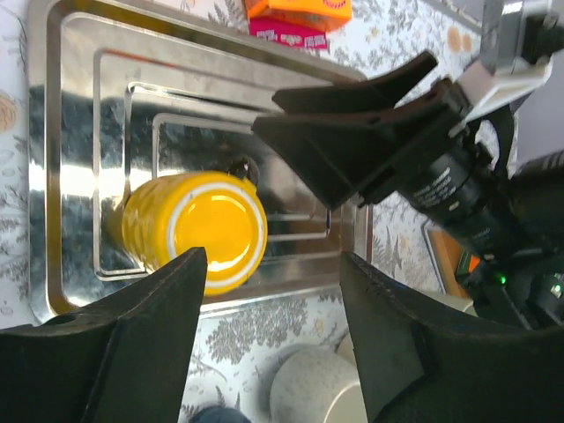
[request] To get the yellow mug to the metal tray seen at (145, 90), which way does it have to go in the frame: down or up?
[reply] up
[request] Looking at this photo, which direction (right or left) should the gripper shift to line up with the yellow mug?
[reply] left
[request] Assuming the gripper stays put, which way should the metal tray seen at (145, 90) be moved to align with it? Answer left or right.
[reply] right
